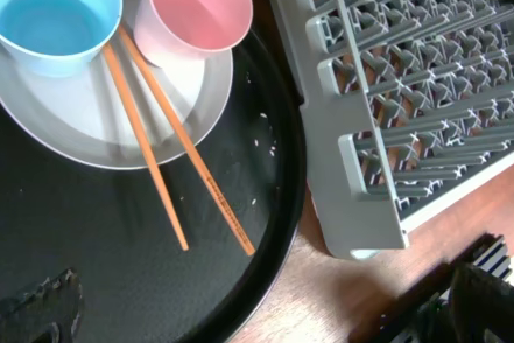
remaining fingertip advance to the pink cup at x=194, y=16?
Approximately 26.7 centimeters.
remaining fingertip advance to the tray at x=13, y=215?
Approximately 14.7 centimeters.
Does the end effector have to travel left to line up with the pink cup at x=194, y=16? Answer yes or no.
Yes.
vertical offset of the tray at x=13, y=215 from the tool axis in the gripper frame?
Down by 8.5 centimeters.
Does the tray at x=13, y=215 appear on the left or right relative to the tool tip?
Left.
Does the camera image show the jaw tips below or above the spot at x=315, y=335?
Above.
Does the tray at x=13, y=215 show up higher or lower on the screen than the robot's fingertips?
Higher.
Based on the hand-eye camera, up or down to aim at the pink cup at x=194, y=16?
Up.
